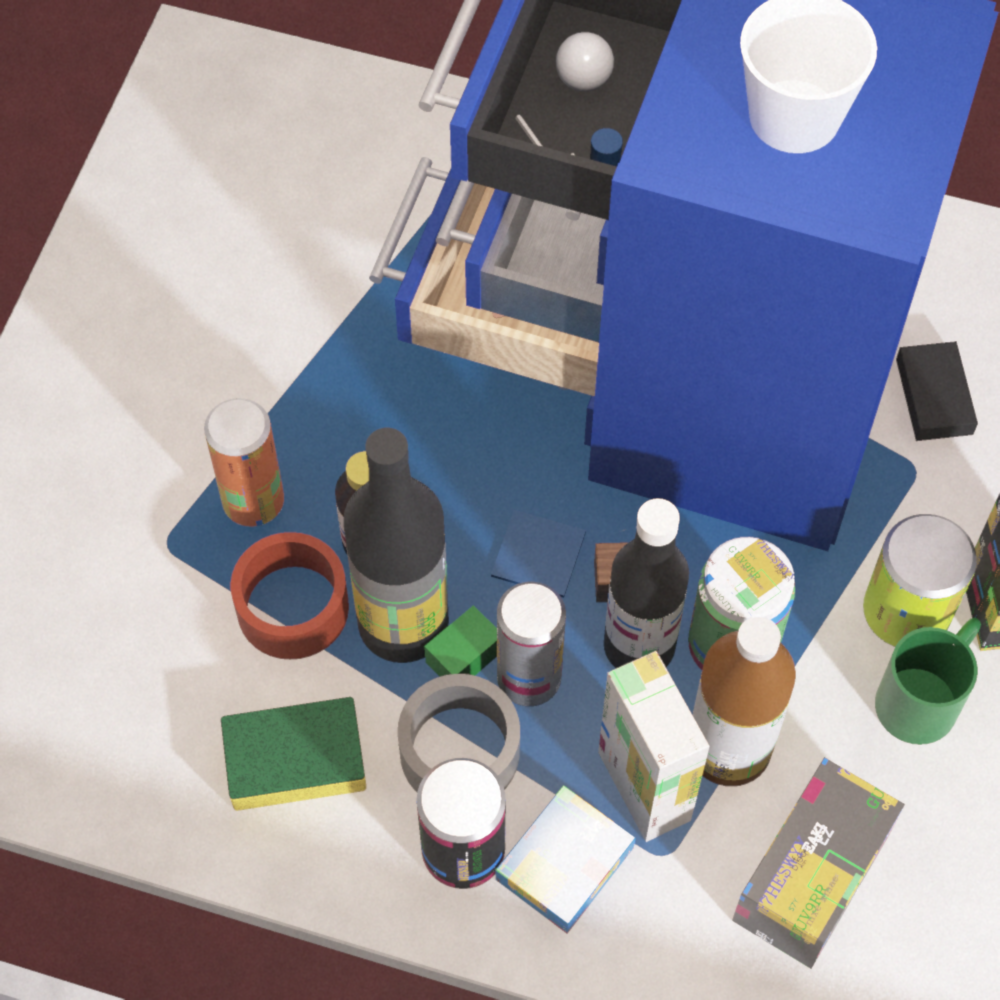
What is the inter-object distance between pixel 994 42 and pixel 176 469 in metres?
1.822

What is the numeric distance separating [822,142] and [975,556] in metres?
0.399

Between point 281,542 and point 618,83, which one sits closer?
point 618,83

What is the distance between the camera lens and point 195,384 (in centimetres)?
187.3

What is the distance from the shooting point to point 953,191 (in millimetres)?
3064

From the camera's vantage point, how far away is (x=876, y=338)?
1.502 m

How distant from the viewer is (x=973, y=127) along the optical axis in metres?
3.117

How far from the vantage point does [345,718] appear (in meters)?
1.692

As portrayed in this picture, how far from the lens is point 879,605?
172.0 centimetres

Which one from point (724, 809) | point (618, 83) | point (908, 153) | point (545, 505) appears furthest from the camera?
point (545, 505)

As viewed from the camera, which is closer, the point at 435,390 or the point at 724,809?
the point at 724,809

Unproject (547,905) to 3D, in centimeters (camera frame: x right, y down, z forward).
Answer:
(3.6, 31.1, 162.7)

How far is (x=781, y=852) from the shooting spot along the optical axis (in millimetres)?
1602

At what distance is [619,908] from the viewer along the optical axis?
5.430ft

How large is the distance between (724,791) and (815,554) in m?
0.228

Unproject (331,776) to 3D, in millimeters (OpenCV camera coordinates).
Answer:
(-132, 217, 1669)

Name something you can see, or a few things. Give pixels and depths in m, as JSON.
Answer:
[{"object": "mug", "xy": [928, 679], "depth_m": 1.740}, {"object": "block", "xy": [463, 645], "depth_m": 1.720}]

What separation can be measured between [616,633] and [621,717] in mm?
122
